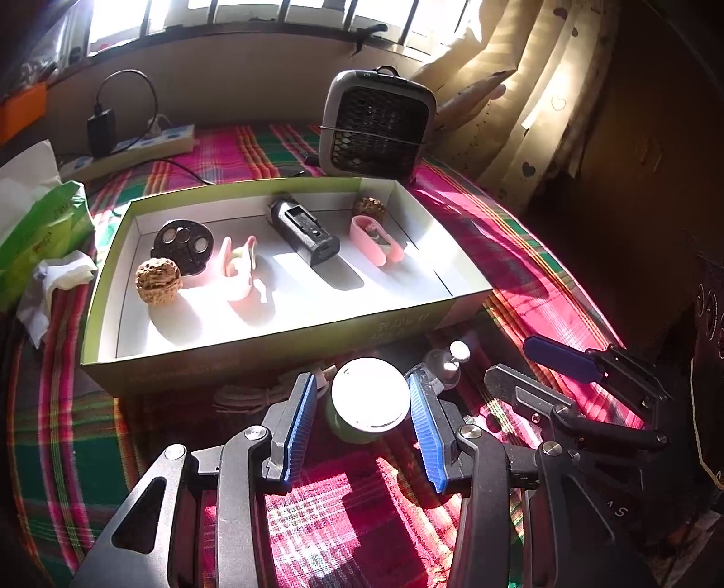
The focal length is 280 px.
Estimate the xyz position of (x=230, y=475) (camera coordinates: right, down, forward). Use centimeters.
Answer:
(-3.4, 4.3, 5.7)

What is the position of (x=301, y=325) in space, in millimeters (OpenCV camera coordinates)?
(-26, 7, 117)

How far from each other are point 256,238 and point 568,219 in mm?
991

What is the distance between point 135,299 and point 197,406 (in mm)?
89

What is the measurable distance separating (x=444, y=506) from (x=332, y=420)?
76mm

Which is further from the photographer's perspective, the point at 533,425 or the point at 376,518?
the point at 533,425

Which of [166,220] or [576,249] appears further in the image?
[576,249]

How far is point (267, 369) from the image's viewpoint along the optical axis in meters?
0.133

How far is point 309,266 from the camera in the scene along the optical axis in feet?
0.635

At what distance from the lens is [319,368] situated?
141mm

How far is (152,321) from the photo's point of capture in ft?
0.440

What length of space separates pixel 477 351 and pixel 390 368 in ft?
0.303

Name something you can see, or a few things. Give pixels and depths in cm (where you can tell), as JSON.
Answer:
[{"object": "white-lidded green jar", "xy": [369, 400], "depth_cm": 11.1}, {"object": "open box", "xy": [281, 348], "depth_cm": 12.3}, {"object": "white cord", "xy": [254, 398]}]

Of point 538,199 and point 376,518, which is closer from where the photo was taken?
point 376,518

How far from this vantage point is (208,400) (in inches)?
4.74

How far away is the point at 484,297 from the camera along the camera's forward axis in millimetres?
175

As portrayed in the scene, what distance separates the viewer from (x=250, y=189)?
0.641ft

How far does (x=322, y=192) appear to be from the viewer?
226 mm
